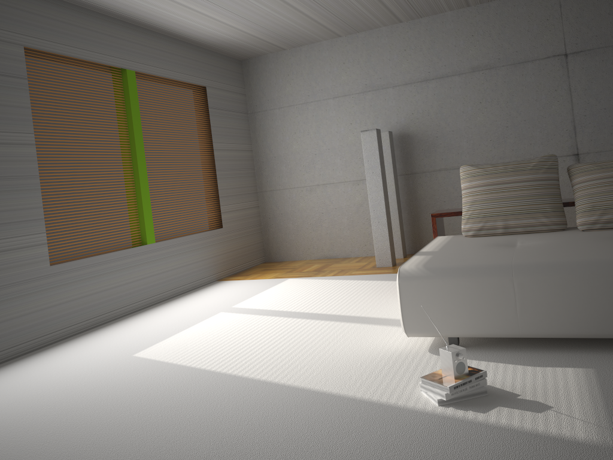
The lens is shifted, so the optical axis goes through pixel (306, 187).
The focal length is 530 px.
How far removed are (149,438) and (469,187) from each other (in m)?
3.16

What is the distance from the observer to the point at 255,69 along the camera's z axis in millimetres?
8084

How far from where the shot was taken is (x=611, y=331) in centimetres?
284

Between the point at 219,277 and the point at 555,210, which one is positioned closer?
the point at 555,210

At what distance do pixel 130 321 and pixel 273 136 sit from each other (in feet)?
12.4

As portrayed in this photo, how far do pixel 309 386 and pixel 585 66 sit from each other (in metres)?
5.40

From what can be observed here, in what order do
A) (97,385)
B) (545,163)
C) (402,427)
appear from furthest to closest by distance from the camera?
(545,163)
(97,385)
(402,427)

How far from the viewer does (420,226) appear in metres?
7.21

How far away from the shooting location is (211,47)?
23.8ft

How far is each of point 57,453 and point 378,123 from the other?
578 centimetres

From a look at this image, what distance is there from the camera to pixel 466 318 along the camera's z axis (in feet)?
10.3

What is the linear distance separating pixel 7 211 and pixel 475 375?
3766mm

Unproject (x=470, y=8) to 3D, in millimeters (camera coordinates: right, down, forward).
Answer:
(2116, -2311, 6814)

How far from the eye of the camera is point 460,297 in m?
3.14

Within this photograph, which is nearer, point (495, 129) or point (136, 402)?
point (136, 402)

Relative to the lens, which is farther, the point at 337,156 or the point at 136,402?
the point at 337,156

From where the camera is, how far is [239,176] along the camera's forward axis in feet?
25.4

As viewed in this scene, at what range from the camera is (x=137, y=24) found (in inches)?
237

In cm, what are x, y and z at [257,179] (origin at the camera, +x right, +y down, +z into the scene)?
(-75, -12, 817)

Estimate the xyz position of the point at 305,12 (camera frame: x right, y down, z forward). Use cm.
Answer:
(-2, -208, 629)

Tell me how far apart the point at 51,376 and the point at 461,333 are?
2770 mm

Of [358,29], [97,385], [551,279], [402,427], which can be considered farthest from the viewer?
[358,29]

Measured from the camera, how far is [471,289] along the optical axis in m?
3.11
